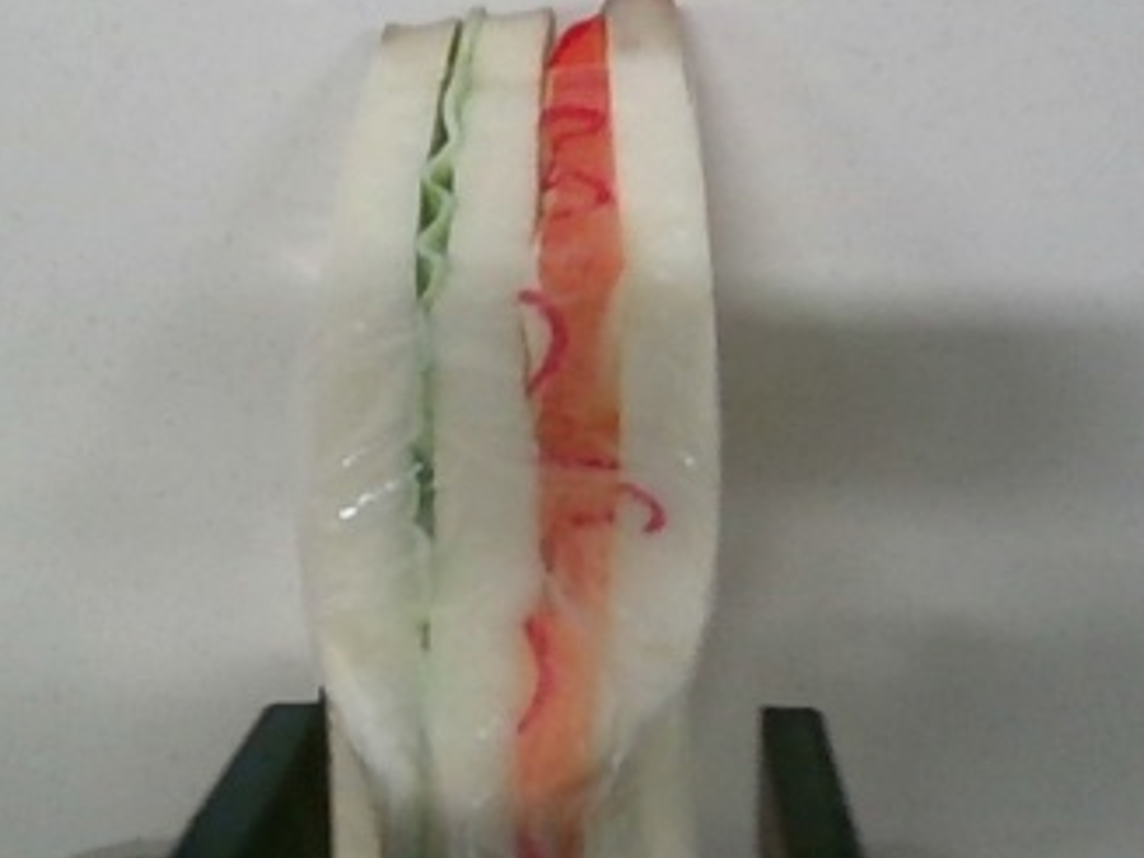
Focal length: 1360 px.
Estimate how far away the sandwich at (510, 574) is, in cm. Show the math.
Actual size ≈ 4.7 cm
Edge pixels: (306, 574), (715, 574)
Size in the image = 715 - 306 = 409 px
Depth = focal length × actual size / size in the image = 1360 × 4.7 / 409 = 15.6 cm
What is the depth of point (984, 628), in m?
0.232
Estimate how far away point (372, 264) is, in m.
0.163
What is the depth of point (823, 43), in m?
0.213
